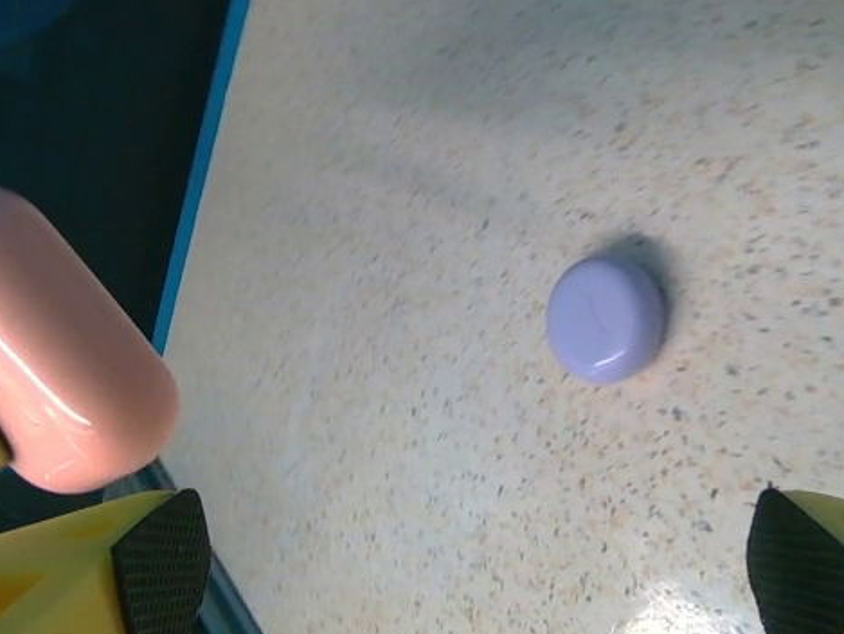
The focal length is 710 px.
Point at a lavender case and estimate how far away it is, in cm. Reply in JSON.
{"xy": [609, 317], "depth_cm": 25.8}
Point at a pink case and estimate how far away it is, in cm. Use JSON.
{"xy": [22, 337], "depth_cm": 11.4}
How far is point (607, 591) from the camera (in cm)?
26.4
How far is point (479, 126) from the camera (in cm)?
36.2
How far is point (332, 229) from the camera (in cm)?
46.0
